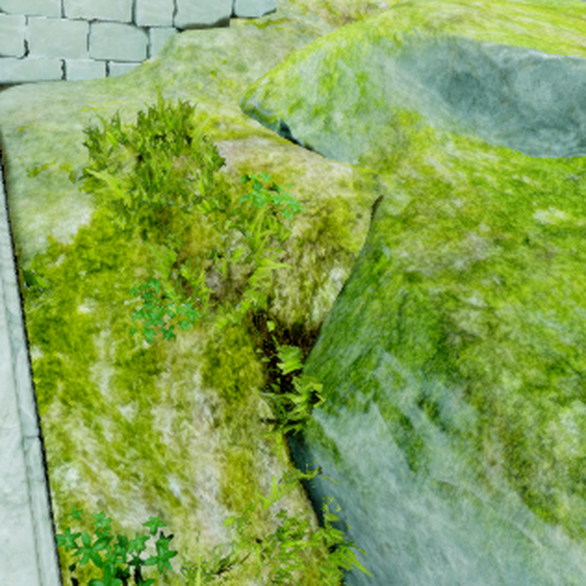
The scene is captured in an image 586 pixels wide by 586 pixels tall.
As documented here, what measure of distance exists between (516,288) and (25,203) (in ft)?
11.5

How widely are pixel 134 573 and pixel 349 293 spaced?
2.31 metres

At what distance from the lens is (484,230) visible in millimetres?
4642

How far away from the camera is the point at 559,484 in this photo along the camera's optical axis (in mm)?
3390

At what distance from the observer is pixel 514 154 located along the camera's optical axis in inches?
225

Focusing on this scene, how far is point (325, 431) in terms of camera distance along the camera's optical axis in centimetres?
396

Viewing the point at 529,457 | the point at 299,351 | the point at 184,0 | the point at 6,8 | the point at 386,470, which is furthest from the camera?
the point at 184,0

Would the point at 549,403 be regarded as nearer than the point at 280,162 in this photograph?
Yes

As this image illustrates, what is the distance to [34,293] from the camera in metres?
3.76

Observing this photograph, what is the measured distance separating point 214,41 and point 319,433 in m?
4.70

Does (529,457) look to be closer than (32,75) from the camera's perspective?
Yes

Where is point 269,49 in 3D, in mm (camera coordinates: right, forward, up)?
(-285, 6729, 2862)

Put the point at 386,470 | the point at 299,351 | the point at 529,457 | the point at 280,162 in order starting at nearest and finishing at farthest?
the point at 529,457
the point at 386,470
the point at 299,351
the point at 280,162

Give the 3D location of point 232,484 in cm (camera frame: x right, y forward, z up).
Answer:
(-41, 383, -117)

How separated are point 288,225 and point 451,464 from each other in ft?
6.39

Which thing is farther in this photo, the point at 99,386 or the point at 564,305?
the point at 564,305

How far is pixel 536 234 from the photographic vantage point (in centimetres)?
468

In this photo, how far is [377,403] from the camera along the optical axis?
12.5 ft

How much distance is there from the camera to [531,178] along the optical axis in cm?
532

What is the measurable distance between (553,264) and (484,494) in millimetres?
1743

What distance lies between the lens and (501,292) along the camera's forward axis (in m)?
4.17

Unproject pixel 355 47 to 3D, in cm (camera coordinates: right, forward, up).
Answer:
(58, 577, 241)

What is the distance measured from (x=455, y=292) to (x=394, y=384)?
0.77 metres
